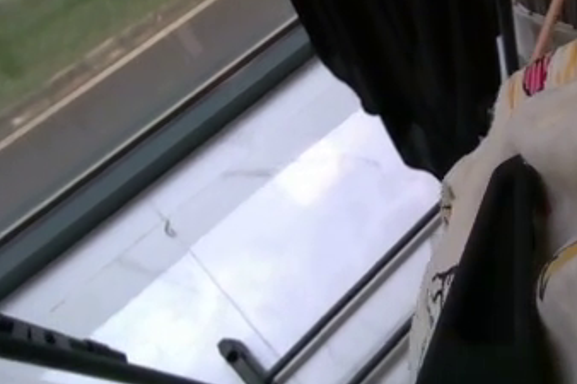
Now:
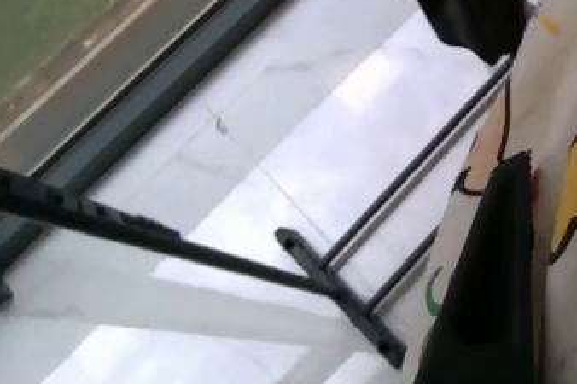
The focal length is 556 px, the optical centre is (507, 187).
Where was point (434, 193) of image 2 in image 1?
[389, 305]
